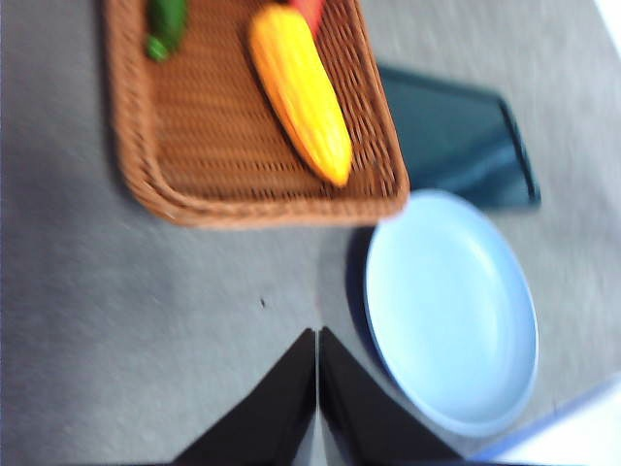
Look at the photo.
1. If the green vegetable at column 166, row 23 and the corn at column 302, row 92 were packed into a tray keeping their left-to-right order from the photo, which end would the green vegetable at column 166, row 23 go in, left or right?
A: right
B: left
B
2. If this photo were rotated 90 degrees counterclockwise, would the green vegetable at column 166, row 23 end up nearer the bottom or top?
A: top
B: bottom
B
